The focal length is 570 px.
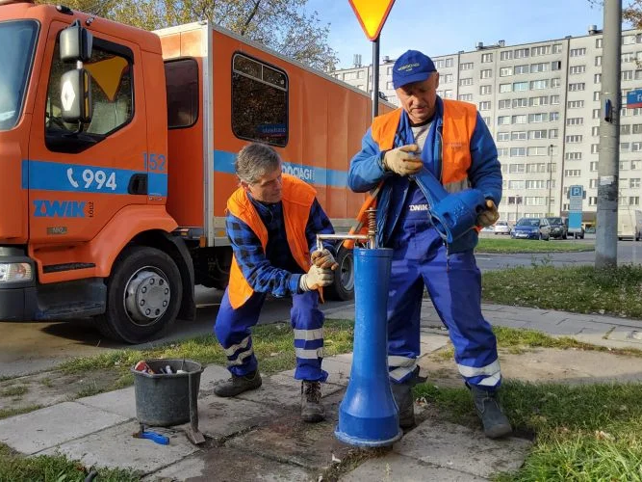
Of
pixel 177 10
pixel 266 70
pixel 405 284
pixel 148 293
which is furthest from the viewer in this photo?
pixel 177 10

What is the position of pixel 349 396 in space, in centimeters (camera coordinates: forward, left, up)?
(264, -13, -72)

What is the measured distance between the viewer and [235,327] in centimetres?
349

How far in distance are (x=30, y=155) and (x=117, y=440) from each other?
278 centimetres

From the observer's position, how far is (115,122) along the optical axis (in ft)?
17.8

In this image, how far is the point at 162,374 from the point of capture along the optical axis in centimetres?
287

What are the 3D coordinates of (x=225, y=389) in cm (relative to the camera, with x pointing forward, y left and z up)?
(358, 60, -93)

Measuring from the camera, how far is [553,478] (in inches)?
91.2

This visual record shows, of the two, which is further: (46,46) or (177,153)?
(177,153)

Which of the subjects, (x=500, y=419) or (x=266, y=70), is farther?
(x=266, y=70)

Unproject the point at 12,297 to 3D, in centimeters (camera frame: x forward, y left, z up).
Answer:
(454, 246, -45)

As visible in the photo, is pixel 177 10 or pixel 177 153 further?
pixel 177 10

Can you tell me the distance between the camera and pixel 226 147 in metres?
6.38

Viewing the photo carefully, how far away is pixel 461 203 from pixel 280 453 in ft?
4.77

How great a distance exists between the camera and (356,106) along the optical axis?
9436 mm

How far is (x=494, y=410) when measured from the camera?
290 centimetres

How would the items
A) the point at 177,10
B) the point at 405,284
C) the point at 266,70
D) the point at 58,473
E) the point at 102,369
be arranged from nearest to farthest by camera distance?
the point at 58,473 → the point at 405,284 → the point at 102,369 → the point at 266,70 → the point at 177,10

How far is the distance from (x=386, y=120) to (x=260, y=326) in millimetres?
3638

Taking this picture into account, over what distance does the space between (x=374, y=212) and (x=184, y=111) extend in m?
4.02

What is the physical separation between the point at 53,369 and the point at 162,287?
4.86 ft

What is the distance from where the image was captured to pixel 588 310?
707 centimetres

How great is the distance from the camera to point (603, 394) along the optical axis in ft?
11.3

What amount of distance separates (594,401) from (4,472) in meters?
3.05
